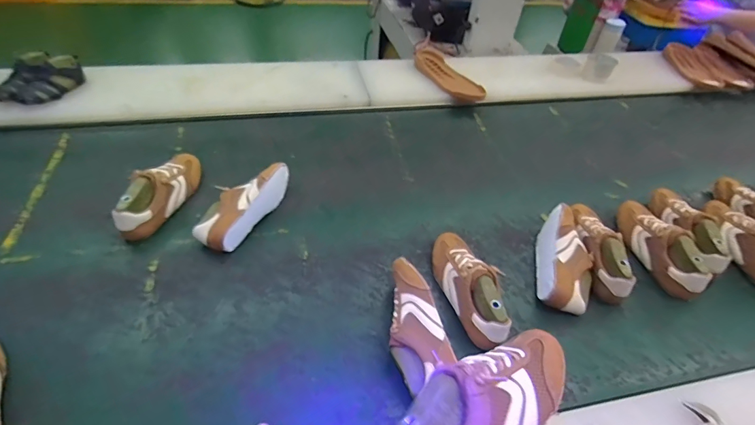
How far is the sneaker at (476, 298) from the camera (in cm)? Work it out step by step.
Edge pixels: (443, 232), (505, 341)
Actual size across the line of sight: about 22.1 cm
Size in pixels = sqrt((505 - 443)^2 + (341 - 232)^2) = 125 px
Focal length: about 400 px
Depth = focal length * actual size / size in pixels = 400 * 22.1 / 125 = 70.7 cm
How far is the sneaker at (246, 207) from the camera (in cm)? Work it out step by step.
Edge pixels: (285, 163), (204, 245)
Actual size across the line of sight: about 23.2 cm
Size in pixels = sqrt((285 - 204)^2 + (245 - 163)^2) = 115 px
Depth = focal length * actual size / size in pixels = 400 * 23.2 / 115 = 80.7 cm
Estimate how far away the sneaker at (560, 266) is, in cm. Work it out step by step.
Edge pixels: (564, 203), (564, 312)
Actual size across the line of sight: about 20.8 cm
Size in pixels = 312 - 203 = 109 px
Depth = focal length * actual size / size in pixels = 400 * 20.8 / 109 = 76.3 cm
